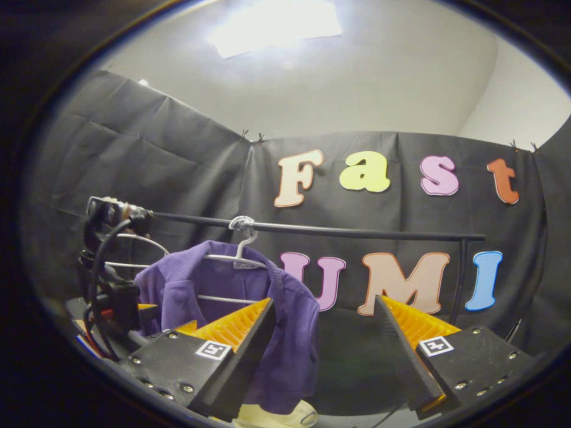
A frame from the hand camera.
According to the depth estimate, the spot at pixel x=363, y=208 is 77.1cm from the camera.
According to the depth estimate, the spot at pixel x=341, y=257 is 73.7cm from the camera.
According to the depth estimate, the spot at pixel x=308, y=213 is 89.2cm from the camera.
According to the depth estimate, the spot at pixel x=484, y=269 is 38.6cm from the camera.
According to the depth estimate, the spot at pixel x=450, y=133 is 93.8cm from the camera.
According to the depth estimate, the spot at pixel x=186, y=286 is 25.2cm from the camera.
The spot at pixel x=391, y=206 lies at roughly 71.5cm from the camera.
